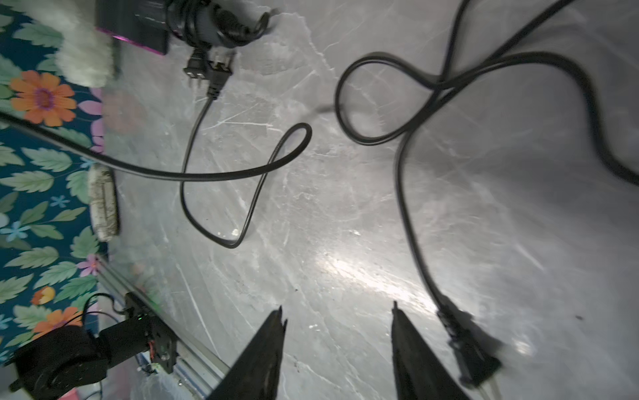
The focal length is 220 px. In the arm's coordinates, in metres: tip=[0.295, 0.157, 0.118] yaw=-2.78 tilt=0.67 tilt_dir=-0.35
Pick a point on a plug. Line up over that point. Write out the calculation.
Plug: at (478, 364)
Going straight down, the gripper lands at: (397, 254)
Offset right in the image ≈ 0.058 m
Offset up in the image ≈ -0.059 m
Image right, in the arm's axes = (cos(yaw), sin(yaw)) = (cos(-2.78), sin(-2.78)) = (-0.935, -0.354)
Image up, in the arm's axes = (-sin(yaw), cos(yaw)) = (0.354, -0.935)
Move = offset right * image right + offset up * image up = 0.058 * (-0.935, -0.354) + (-0.059) * (0.354, -0.935) = (-0.075, 0.035) m
Goal = tip + move = (0.295, 0.157) + (-0.075, 0.035) = (0.220, 0.192) m
Distance to move = sqrt((-0.075)^2 + 0.035^2) = 0.083 m
Already lined up (within 0.02 m)? 0.083 >= 0.02, so no
